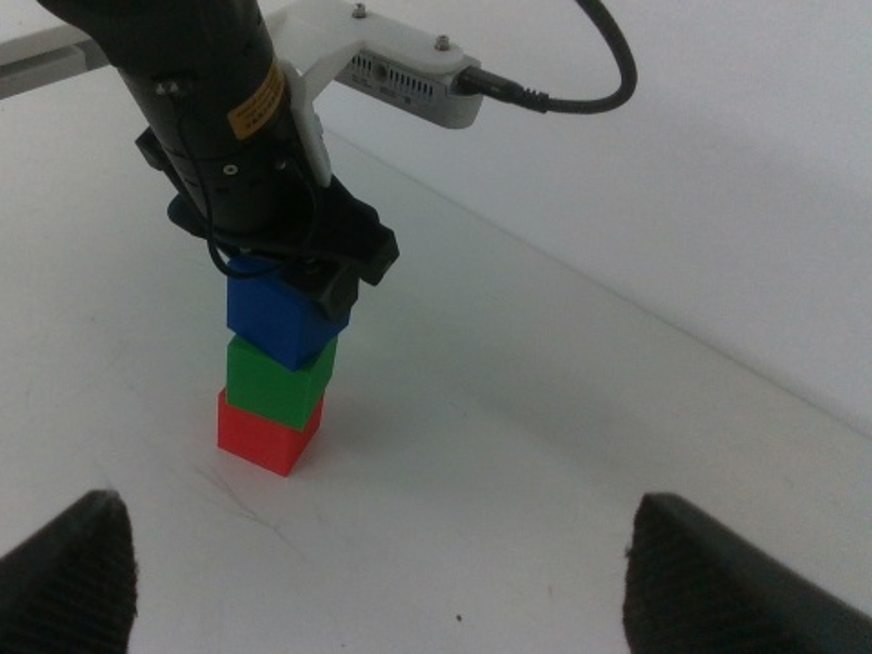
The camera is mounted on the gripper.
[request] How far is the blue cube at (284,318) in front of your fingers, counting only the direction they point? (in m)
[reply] Approximately 0.298 m.
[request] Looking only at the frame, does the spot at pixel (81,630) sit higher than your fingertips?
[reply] No.
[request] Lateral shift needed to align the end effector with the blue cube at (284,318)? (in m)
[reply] 0.036 m to the left.
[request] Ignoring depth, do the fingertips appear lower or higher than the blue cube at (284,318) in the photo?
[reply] Lower.
